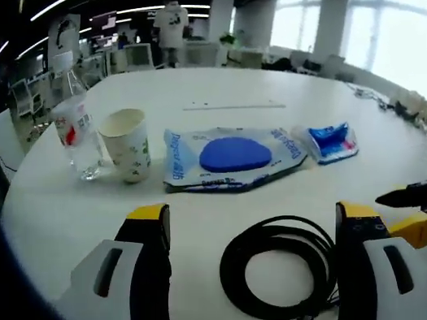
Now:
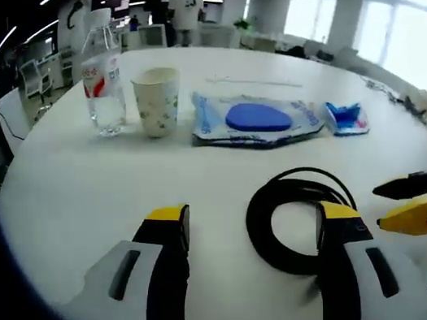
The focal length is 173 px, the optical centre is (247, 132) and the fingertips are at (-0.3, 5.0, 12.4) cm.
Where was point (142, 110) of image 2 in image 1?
[113, 158]
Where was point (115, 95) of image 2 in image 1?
[87, 141]
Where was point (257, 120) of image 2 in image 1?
[232, 158]
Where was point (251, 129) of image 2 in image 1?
[226, 170]
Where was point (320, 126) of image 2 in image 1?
[302, 158]
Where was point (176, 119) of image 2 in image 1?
[149, 163]
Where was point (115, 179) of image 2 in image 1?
[96, 227]
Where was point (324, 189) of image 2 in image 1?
[305, 235]
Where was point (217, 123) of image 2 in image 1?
[191, 164]
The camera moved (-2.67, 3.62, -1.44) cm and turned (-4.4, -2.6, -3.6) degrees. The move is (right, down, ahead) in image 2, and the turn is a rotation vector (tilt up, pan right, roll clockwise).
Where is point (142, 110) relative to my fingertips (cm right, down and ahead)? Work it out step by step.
Match in image 1: (113, 158)
Lens distortion: too large to triangulate
Depth by eye ~ 18.2 cm
Right of the camera ~ -12.8 cm
Down from the camera ~ -2.8 cm
Offset = (right, down, depth) - fingertips = (-12.8, -2.8, 18.2) - (-0.3, 5.0, 12.4) = (-12.5, -7.8, 5.8) cm
Between the fingers? no
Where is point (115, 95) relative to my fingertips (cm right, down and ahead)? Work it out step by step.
Match in image 1: (87, 141)
Lens distortion: too large to triangulate
Depth by eye ~ 17.3 cm
Right of the camera ~ -17.4 cm
Down from the camera ~ -4.9 cm
Offset = (right, down, depth) - fingertips = (-17.4, -4.9, 17.3) - (-0.3, 5.0, 12.4) = (-17.1, -9.9, 4.9) cm
Between the fingers? no
